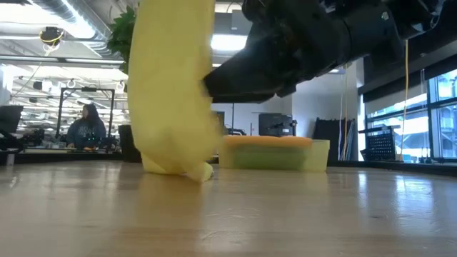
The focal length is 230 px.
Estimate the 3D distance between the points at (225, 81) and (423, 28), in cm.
22.4
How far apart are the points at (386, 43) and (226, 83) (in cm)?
17.2
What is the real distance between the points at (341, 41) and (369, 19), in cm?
3.4
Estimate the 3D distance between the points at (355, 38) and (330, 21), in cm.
2.9
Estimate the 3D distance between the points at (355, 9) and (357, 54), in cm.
4.2
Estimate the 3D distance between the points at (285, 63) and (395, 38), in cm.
13.6
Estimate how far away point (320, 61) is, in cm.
15.2
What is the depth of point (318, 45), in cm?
15.1
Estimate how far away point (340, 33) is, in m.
0.219
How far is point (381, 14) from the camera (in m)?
0.222
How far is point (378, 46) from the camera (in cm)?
23.8
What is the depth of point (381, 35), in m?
0.228
